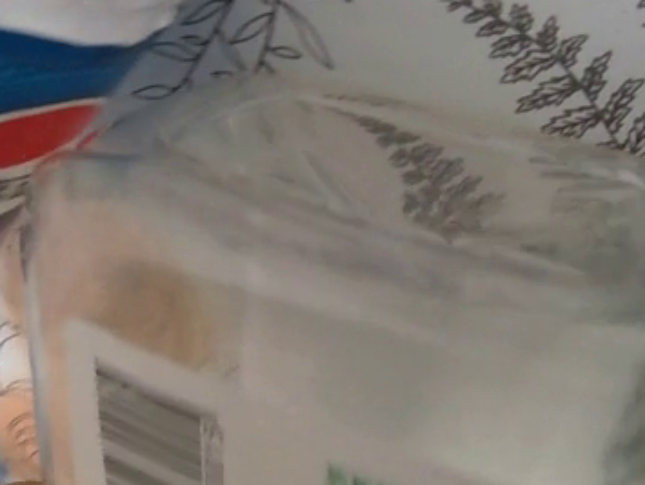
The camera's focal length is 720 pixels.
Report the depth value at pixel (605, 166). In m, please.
0.078 m
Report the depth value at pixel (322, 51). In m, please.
0.087 m
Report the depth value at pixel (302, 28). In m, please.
0.086 m
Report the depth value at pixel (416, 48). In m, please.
0.083 m
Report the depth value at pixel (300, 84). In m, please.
0.089 m
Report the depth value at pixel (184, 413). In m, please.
0.061 m
